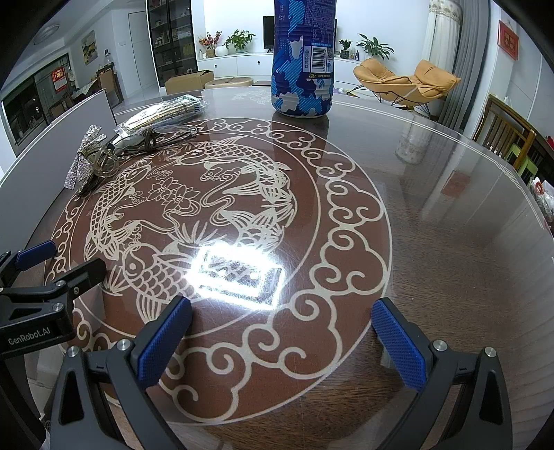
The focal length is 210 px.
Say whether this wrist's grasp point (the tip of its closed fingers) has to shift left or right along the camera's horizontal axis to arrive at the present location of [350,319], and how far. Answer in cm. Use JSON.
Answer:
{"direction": "right", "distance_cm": 4.0}

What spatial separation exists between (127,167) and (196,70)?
3376 millimetres

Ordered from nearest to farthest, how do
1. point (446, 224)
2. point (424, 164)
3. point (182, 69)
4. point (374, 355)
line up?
point (374, 355)
point (446, 224)
point (424, 164)
point (182, 69)

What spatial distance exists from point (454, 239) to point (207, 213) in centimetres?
21.6

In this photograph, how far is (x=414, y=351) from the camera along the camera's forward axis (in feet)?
0.207

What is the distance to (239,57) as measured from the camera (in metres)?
2.010

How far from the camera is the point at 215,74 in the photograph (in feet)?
7.396

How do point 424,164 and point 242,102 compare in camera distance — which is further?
point 242,102

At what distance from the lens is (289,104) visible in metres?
0.246

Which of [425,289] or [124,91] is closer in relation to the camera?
[425,289]

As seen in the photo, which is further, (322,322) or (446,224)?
(446,224)

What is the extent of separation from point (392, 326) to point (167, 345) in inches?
4.18

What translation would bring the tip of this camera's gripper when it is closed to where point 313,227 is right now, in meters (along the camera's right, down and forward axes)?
(0.023, -0.044, 0.023)

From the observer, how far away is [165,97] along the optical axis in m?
0.414

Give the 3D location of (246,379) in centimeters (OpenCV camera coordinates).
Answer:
(-1.8, 7.5, 9.4)

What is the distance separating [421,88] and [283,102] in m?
1.869

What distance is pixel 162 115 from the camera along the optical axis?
24.5 cm

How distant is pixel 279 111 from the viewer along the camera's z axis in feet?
0.867

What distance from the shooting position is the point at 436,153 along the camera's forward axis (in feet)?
0.776

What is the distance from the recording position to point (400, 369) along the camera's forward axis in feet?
0.228

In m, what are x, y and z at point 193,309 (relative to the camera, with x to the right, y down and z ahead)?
(-0.052, 0.043, 0.116)

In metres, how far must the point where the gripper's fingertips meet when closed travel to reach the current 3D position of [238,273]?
0.030

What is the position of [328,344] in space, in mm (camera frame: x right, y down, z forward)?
(27, 59, 105)

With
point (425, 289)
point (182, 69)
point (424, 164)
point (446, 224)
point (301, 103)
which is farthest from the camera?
point (182, 69)

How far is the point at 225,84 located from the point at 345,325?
2867mm

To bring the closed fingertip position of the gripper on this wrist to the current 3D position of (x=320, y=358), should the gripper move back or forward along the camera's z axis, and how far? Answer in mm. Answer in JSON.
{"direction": "back", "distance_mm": 29}

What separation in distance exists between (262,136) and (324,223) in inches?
5.65
